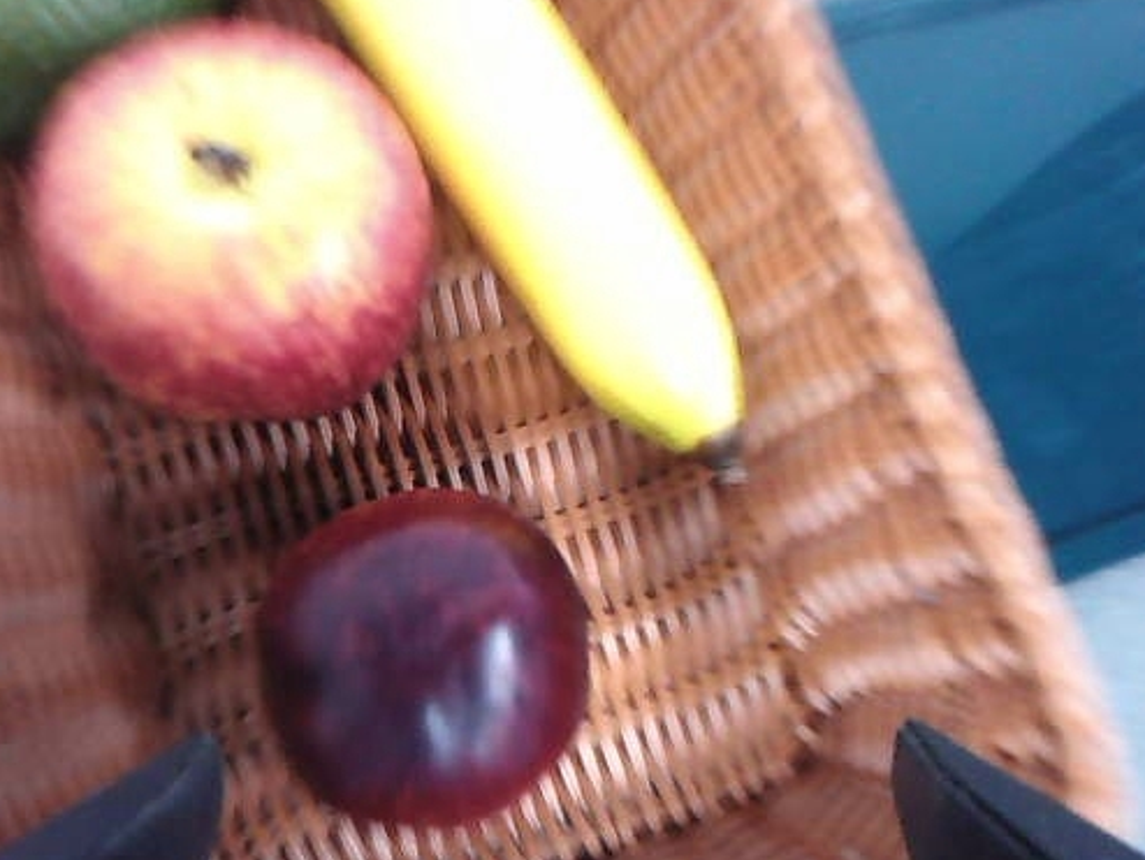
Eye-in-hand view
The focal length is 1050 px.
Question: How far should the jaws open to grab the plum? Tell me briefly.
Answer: Probably around 5.7 cm.

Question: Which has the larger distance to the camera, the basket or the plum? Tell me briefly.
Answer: The basket, I'd say.

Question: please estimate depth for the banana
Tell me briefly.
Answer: Close to 20.7 cm.

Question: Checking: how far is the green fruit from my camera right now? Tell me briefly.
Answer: Around 18.8 cm.

